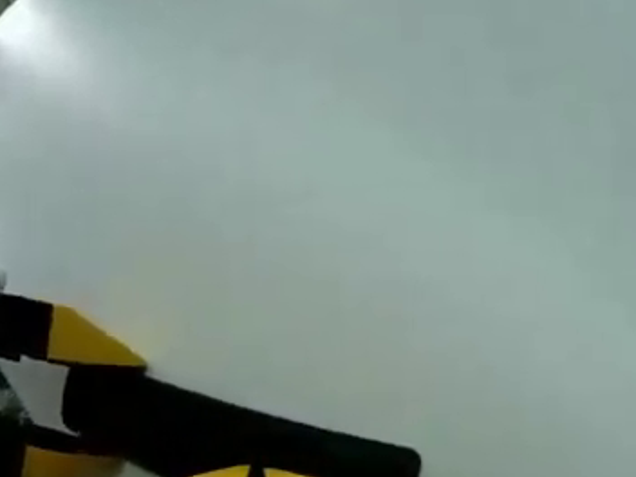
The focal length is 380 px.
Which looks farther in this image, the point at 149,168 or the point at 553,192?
the point at 149,168

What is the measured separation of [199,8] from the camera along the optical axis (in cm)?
24.4

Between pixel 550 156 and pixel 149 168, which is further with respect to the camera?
pixel 149 168

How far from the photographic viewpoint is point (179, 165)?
184 millimetres

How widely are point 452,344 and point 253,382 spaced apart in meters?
0.077

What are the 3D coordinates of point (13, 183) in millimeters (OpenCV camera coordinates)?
(-218, -48, 213)

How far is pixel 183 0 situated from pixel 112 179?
6.91 inches

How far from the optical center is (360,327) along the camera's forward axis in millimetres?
140

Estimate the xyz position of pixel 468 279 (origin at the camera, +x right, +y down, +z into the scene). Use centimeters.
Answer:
(5.9, 1.4, 14.0)

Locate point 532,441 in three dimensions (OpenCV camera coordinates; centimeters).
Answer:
(8.4, 7.1, 11.3)

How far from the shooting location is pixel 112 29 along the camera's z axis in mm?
263

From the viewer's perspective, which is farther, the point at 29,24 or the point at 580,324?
the point at 29,24

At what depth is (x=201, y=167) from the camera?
0.593ft

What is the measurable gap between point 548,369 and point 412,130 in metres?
0.116

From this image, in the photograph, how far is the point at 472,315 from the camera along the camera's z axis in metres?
0.135

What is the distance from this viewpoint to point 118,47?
0.808 feet

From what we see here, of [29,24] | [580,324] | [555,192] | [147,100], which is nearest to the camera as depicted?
[580,324]

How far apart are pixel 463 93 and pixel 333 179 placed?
0.083 meters

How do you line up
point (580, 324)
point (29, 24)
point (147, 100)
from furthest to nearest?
1. point (29, 24)
2. point (147, 100)
3. point (580, 324)

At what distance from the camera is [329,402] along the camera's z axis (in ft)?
0.429

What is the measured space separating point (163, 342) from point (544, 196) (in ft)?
0.587

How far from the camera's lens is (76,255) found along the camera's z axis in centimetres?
17.5

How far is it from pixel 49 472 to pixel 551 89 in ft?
0.952
